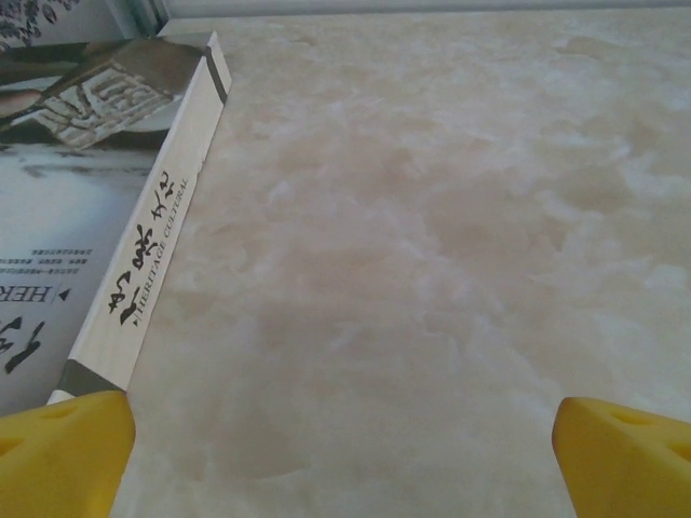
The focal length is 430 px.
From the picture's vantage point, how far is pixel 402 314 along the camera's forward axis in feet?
0.660

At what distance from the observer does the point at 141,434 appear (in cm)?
18.2

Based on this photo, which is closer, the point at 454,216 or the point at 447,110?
the point at 454,216

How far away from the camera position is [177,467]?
173 mm

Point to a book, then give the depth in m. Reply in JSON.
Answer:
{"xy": [76, 205], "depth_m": 0.213}

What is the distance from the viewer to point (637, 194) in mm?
225

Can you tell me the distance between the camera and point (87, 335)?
170mm

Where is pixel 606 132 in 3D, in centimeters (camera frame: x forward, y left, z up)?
(25.5, -16.2, 7.9)

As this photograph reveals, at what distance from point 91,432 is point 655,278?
22.9cm

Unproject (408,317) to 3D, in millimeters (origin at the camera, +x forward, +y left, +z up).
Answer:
(200, -33, -26)

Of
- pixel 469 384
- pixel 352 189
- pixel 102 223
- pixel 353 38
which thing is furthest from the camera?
pixel 353 38

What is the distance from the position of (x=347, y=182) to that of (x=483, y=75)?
0.139 meters

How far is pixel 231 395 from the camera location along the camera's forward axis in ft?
0.616

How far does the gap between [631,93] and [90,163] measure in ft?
1.092

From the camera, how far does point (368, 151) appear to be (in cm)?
26.9

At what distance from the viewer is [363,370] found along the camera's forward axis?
0.188 meters

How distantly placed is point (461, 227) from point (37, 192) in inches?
8.86

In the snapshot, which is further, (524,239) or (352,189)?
(352,189)
